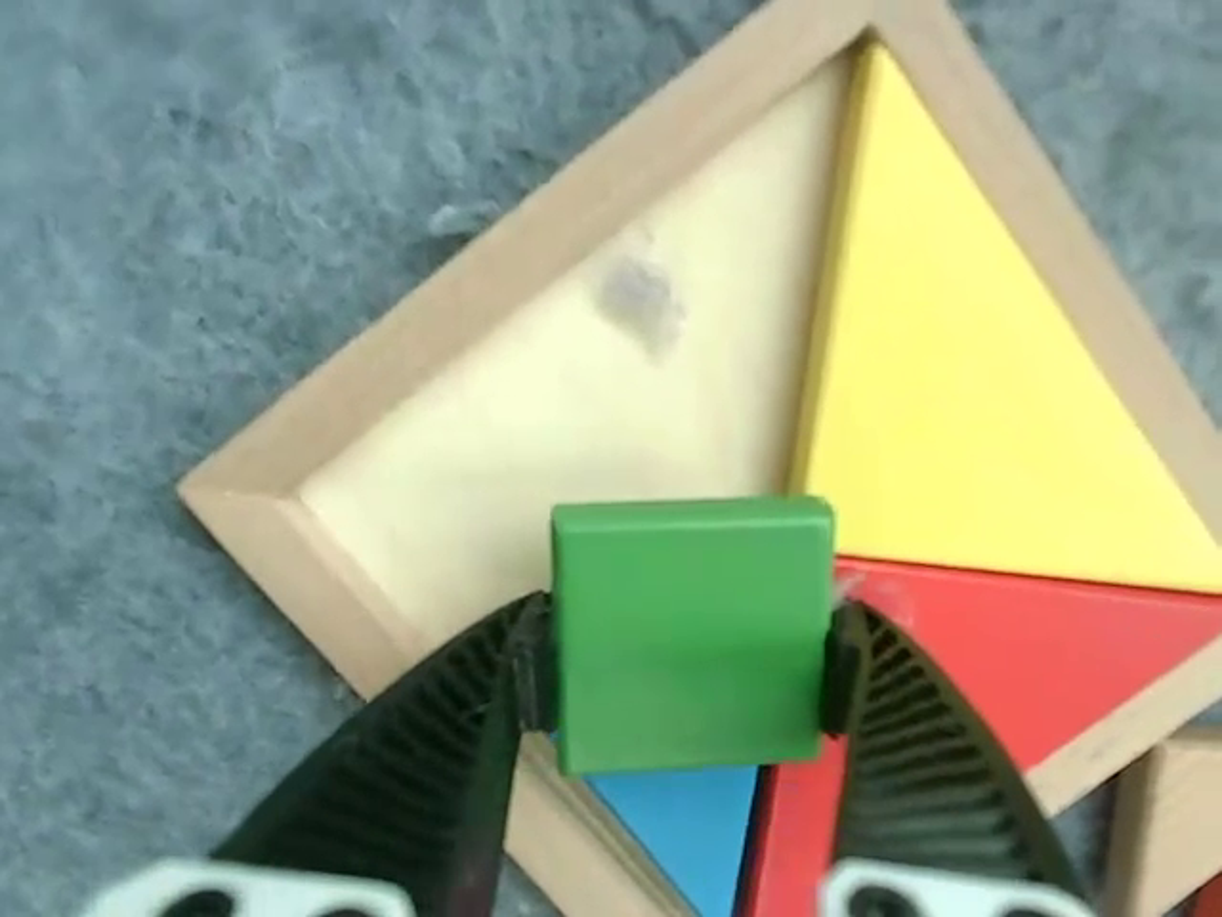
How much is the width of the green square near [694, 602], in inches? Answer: About 1.3 in.
